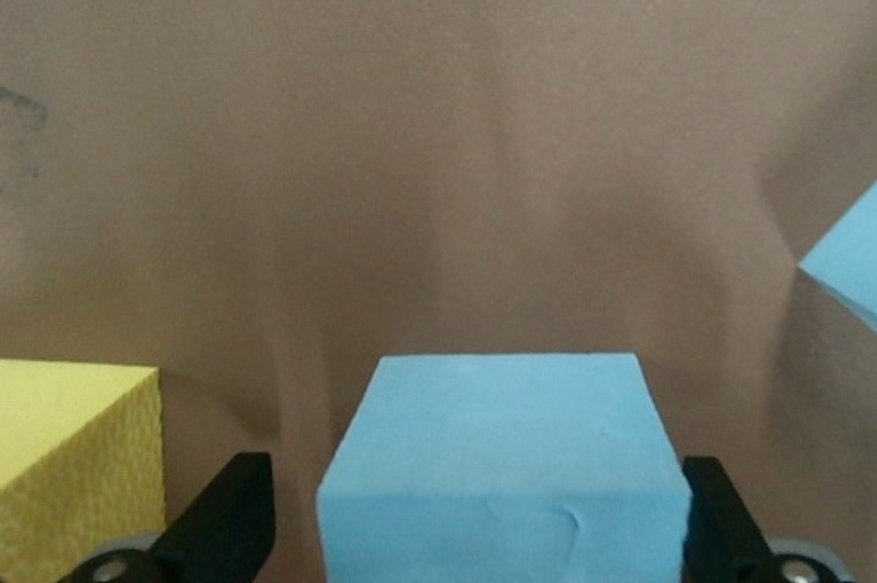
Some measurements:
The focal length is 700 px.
Operator: Suppose the lens faces south horizontally: is the yellow block located at (x=52, y=444) more to the east or west of the image centre?
Robot: east
Operator: Would the claim 'the yellow block located at (x=52, y=444) sits to the left of the seated light blue cube located at (x=505, y=494) from the camera's view' be accurate?
Robot: yes
